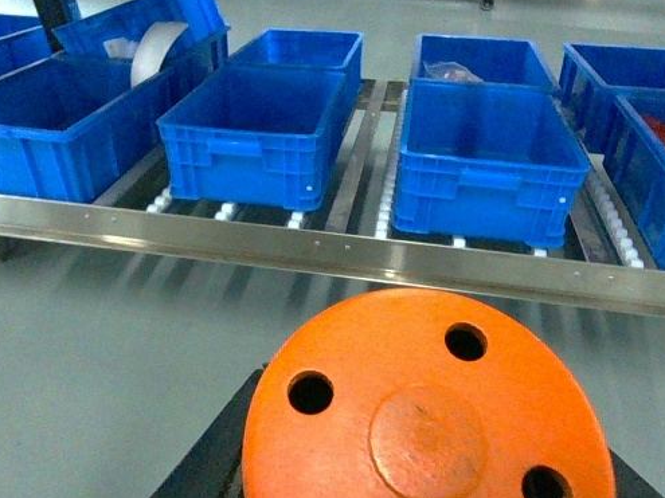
The z-distance from the camera to point [327, 55] is 172 centimeters.
Measured from the camera, the farther of point [343, 309] and point [480, 188] is point [480, 188].
The distance between the lens and the orange cap at [430, 439] is 7 centimeters.
Point [562, 163] is at a depth of 104 centimeters.
The estimated depth of point [65, 109] from the camera is 144 centimeters.
In camera coordinates, point [470, 279] has a depth of 99 centimeters.
In camera coordinates, point [215, 53] has a depth of 166 centimeters.
